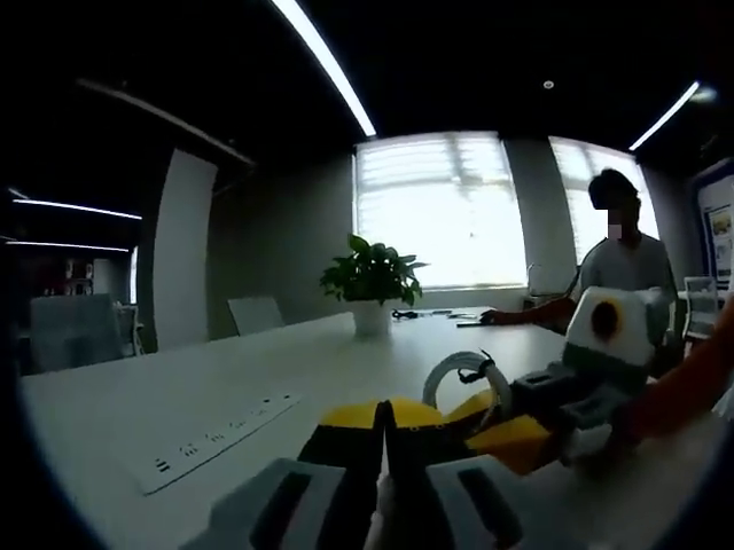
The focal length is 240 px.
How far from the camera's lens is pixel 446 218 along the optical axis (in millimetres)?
2300

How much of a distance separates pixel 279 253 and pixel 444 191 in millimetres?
1943

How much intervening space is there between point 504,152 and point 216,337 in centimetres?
420.0

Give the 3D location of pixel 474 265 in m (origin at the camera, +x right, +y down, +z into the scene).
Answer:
(0.933, -0.223, 2.233)

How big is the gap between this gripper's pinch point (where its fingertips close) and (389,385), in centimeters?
28.7

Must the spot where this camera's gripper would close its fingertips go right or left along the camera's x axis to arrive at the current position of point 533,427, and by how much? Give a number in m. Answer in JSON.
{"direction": "right", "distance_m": 0.073}

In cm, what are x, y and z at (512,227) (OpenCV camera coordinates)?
(134.5, -61.2, 212.8)

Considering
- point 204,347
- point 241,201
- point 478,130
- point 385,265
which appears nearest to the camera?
point 204,347

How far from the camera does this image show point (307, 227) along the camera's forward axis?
2.549m

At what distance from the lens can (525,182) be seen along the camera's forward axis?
2.020 metres

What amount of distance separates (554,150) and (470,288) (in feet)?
6.485

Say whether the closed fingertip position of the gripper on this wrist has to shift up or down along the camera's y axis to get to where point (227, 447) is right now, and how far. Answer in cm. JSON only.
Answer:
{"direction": "down", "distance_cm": 11.8}

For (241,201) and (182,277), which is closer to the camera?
(182,277)

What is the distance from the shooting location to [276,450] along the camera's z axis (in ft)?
0.627

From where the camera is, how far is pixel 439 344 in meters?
0.667

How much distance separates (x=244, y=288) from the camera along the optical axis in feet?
8.927

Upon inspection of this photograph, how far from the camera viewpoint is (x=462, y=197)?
7.392ft

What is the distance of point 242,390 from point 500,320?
0.898 metres

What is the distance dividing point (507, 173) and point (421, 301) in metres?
1.676

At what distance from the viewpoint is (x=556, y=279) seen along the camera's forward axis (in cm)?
194.0

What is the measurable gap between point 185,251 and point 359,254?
88.94 inches

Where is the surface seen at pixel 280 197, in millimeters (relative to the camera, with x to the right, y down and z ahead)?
(-1196, -1106, 2650)

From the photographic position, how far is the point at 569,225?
74.52 inches

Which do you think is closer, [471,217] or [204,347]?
[204,347]

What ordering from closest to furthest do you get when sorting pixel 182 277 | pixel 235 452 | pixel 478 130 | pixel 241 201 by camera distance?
pixel 235 452 → pixel 182 277 → pixel 478 130 → pixel 241 201

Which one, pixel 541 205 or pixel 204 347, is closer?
pixel 204 347

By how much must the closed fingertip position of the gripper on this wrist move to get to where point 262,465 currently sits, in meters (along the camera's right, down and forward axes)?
(-0.107, 0.116, 0.038)
